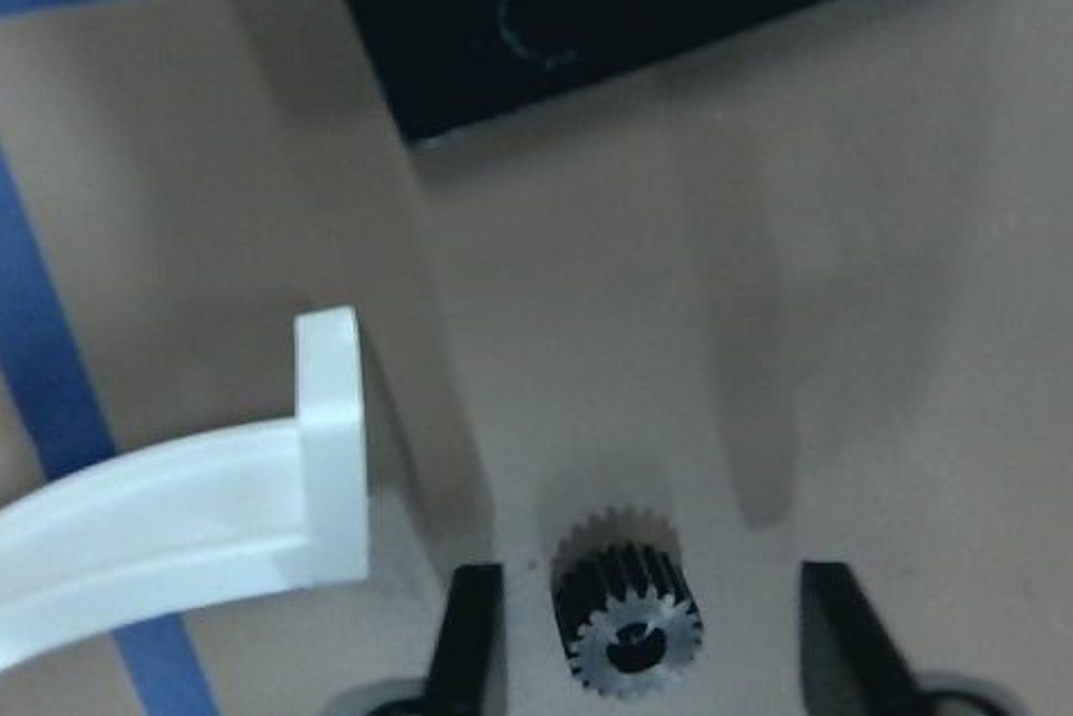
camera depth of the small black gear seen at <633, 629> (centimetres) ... 16.2
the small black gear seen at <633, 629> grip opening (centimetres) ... 2.1
